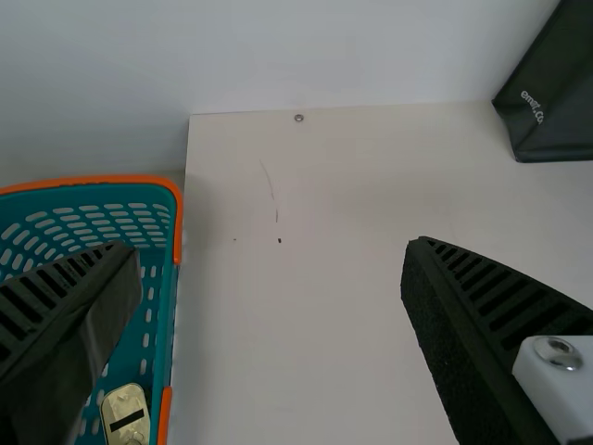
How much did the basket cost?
Can't tell from the photo.
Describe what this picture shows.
A gripper's two dark ridged fingers are over a pale tabletop, with a teal, orange-rimmed basket holding a gold-coloured item on the left and part of a black object with white lettering at the upper right.
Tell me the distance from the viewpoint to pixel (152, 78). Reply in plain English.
The distance between the lens and pixel (152, 78) is 49.6cm.
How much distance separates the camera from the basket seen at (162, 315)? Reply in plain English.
Along the camera's viewing axis, the basket seen at (162, 315) is 36.5cm out.
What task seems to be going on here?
Possibly moving an item into or out of a basket, but it's unclear.
